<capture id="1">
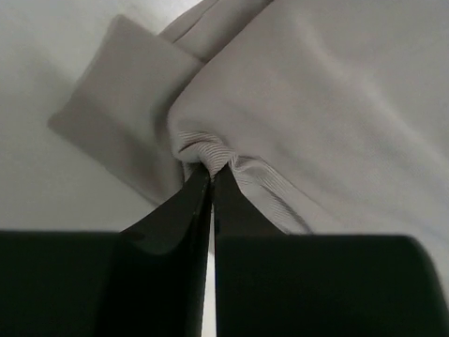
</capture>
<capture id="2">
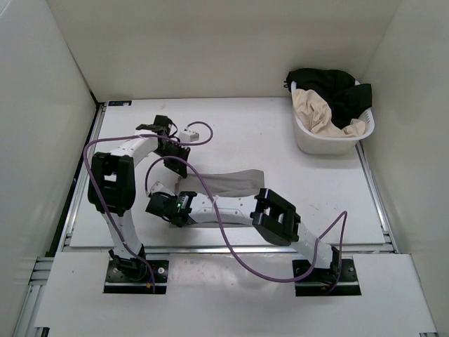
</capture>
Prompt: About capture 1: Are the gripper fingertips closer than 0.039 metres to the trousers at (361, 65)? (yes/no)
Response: No

